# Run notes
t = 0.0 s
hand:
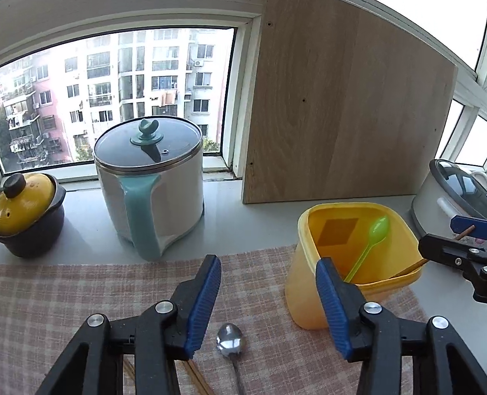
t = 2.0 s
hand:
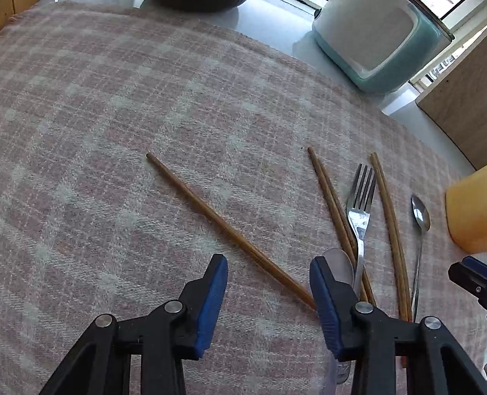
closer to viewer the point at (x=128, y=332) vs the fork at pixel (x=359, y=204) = point at (x=128, y=332)
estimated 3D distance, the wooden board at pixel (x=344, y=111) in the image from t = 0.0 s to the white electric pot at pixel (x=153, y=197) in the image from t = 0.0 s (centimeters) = 36
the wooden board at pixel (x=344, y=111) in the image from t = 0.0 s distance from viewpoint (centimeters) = 40
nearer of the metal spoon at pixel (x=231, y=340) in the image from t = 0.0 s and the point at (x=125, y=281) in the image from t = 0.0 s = metal spoon at pixel (x=231, y=340) in the image from t = 0.0 s
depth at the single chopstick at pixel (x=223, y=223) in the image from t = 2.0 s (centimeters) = 15
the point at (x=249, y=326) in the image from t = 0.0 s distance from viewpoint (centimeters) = 28
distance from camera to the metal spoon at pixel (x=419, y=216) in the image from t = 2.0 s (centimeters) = 21
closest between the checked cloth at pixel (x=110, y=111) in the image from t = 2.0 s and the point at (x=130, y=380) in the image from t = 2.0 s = point at (x=130, y=380) in the image from t = 2.0 s
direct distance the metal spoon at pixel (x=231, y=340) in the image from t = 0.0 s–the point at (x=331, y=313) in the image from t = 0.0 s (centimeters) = 22
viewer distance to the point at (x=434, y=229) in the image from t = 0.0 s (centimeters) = 38
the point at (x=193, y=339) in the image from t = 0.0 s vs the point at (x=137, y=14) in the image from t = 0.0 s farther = point at (x=137, y=14) in the image from t = 0.0 s
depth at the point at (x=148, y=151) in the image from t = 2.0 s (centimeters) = 15
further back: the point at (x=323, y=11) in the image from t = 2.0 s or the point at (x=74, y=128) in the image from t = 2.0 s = point at (x=323, y=11) in the image from t = 2.0 s
